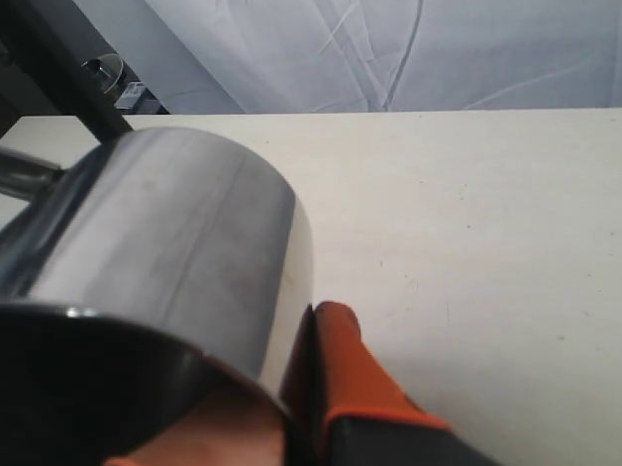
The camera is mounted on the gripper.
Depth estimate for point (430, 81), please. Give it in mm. Roughly 577 mm.
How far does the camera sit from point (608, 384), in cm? It's about 29 cm away.
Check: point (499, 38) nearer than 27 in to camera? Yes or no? yes
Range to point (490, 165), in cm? Around 42 cm.
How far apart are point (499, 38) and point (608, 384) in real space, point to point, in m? It comes to 0.35 m.
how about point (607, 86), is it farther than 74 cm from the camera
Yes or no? no
